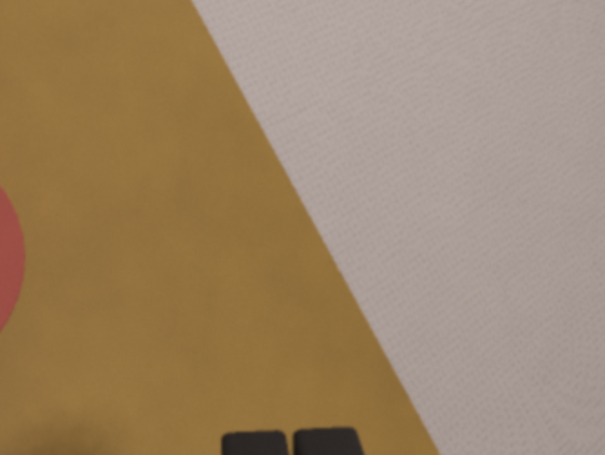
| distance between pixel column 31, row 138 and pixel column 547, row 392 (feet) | 5 |
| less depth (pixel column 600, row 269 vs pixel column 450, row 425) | pixel column 450, row 425 |
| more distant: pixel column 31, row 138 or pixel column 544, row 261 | pixel column 544, row 261 |
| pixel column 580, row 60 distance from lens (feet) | 6 |
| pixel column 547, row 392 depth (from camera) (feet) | 5 |
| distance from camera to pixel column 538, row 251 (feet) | 5 |
